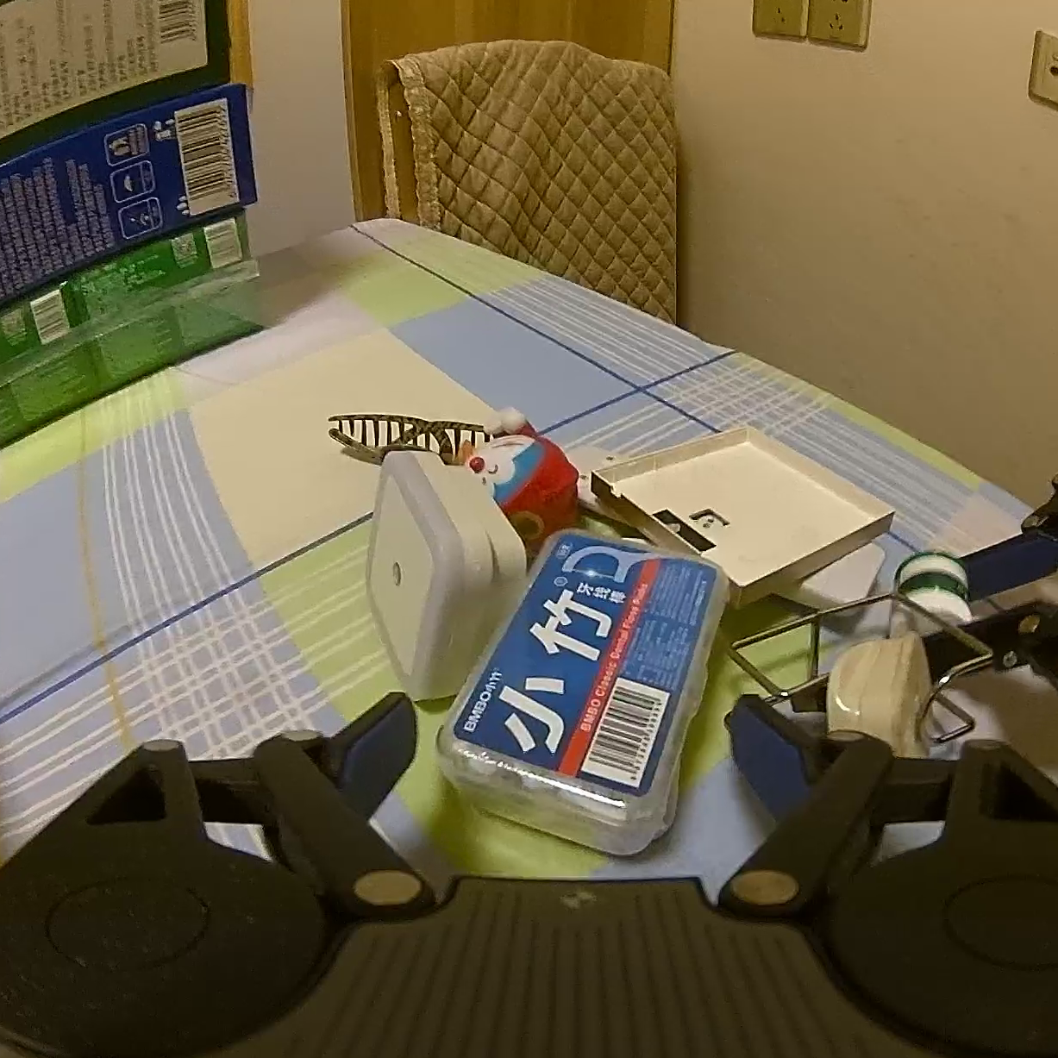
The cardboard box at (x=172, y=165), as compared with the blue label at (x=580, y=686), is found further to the left in the image.
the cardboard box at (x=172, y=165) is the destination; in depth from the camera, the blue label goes farther
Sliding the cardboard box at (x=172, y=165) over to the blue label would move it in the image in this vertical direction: down.
